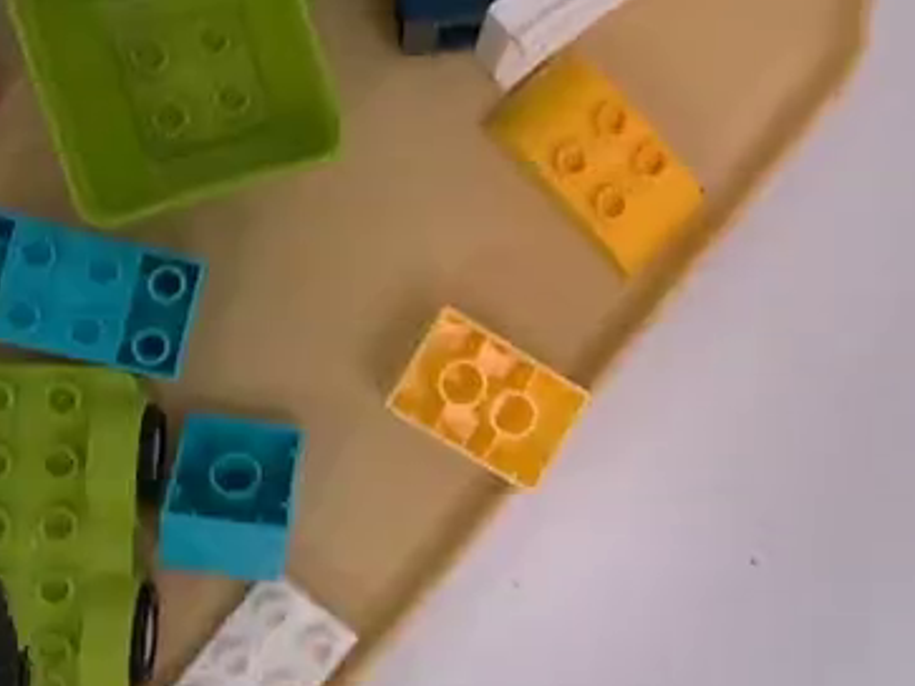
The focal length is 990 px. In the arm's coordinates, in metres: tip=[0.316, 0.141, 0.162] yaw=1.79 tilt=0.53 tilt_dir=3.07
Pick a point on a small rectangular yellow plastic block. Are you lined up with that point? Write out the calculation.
Small rectangular yellow plastic block: pixel (490, 402)
Going straight down, the gripper lands at: (385, 414)
Offset right in the image ≈ 0.027 m
Offset up in the image ≈ 0.004 m
Image right, in the arm's axes = (cos(yaw), sin(yaw)) = (cos(1.79), sin(1.79)) = (-0.217, 0.976)
Image up, in the arm's axes = (-sin(yaw), cos(yaw)) = (-0.976, -0.217)
Move = offset right × image right + offset up × image up = 0.027 × (-0.217, 0.976) + 0.004 × (-0.976, -0.217) = (-0.010, 0.025) m
Target = tip + move = (0.316, 0.141) + (-0.010, 0.025) = (0.306, 0.166) m
Distance to move = √((-0.010)² + 0.025²) = 0.027 m
Lined up (within 0.02 m)? 0.027 ≥ 0.02, so no
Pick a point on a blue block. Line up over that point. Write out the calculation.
Blue block: pixel (31, 283)
Going straight down, the gripper lands at: (385, 414)
Offset right in the image ≈ -0.090 m
Offset up in the image ≈ 0.036 m
Image right, in the arm's axes = (cos(yaw), sin(yaw)) = (cos(1.79), sin(1.79)) = (-0.217, 0.976)
Image up, in the arm's axes = (-sin(yaw), cos(yaw)) = (-0.976, -0.217)
Move = offset right × image right + offset up × image up = -0.090 × (-0.217, 0.976) + 0.036 × (-0.976, -0.217) = (-0.016, -0.096) m
Target = tip + move = (0.316, 0.141) + (-0.016, -0.096) = (0.300, 0.045) m
Distance to move = √((-0.016)² + (-0.096)²) = 0.097 m
Lined up to begin with (within 0.02 m)? 0.097 ≥ 0.02, so no
